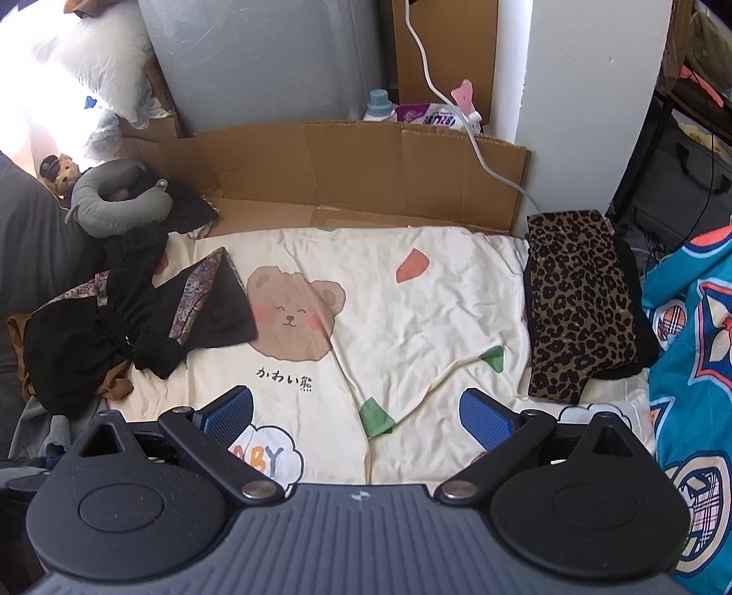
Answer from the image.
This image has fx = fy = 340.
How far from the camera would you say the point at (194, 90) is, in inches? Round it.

About 23 in.

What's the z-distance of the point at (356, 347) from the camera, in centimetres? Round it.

About 57 cm.

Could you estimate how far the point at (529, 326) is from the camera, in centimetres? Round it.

Depth: 53 cm.

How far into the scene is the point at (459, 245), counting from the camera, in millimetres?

Maybe 627 mm.

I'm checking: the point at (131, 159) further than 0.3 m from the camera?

Yes

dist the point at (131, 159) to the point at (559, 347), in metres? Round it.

Roughly 1.10 m.

